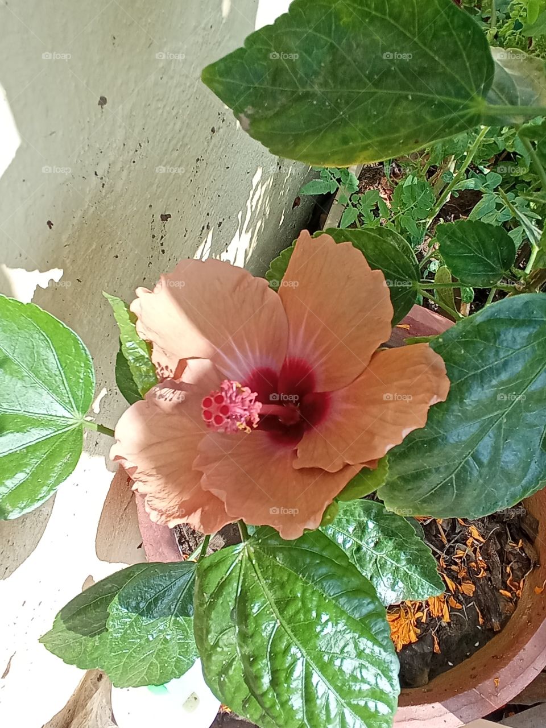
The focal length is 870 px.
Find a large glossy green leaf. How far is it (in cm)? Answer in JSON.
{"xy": [130, 625], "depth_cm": 41.1}
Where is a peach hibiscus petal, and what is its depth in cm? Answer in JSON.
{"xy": [267, 482], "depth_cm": 34.9}
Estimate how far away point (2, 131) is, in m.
0.355
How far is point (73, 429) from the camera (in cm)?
40.0
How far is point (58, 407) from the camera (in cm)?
39.8
